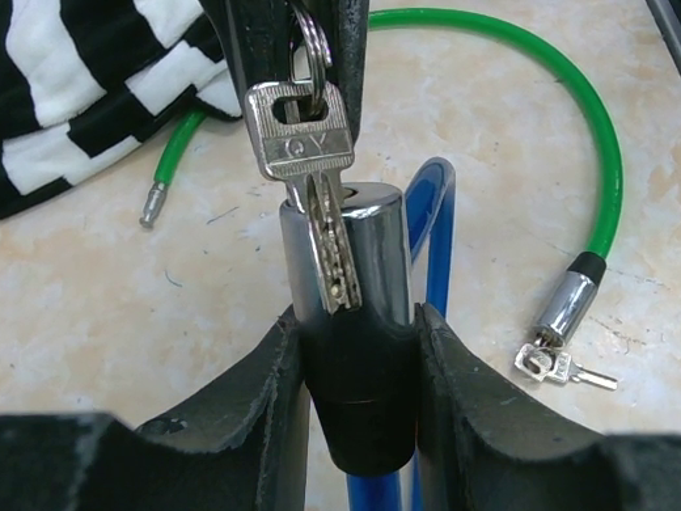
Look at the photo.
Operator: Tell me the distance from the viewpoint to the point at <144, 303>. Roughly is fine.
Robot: It's roughly 36 centimetres from the lens.
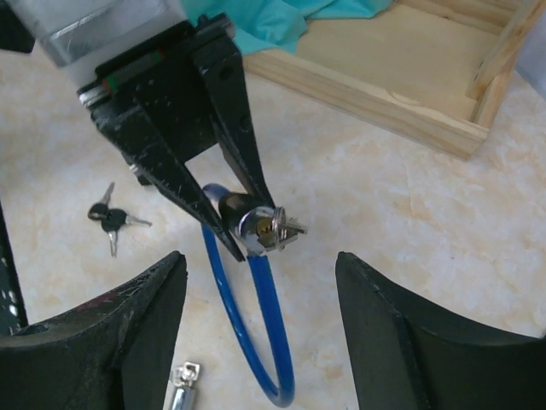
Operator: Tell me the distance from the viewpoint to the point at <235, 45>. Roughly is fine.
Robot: It's roughly 17 centimetres from the lens.
